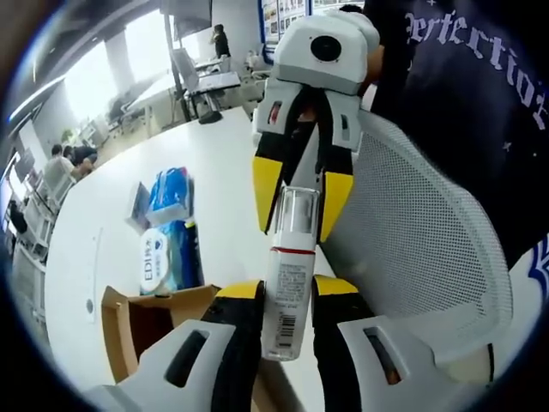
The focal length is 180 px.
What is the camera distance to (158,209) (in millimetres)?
307

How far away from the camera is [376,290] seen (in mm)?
233

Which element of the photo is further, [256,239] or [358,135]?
[256,239]

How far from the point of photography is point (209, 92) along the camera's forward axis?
675 mm

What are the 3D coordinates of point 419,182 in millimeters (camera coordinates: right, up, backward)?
(177, 22, -187)

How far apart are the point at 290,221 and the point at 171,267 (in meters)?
0.227

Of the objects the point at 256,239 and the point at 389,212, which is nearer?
the point at 389,212

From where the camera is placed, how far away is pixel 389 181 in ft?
0.735

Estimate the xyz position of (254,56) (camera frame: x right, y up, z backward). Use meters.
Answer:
(-0.682, 3.463, -3.378)

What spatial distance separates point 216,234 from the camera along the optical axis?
1.091ft

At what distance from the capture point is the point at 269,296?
0.097 m

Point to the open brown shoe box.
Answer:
[137,321]

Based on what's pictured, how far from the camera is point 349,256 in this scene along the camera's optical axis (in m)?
0.284

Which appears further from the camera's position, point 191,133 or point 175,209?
point 191,133

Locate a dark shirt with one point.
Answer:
[463, 78]

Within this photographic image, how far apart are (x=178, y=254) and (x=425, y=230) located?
0.370 metres

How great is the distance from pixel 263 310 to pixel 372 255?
215mm

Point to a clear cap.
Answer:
(297, 215)

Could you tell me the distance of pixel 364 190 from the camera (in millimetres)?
257

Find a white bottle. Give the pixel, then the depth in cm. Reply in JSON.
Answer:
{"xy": [286, 318], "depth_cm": 9.3}

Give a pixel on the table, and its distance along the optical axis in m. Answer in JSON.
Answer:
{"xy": [214, 162], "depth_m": 0.472}

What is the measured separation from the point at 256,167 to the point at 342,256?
0.248m
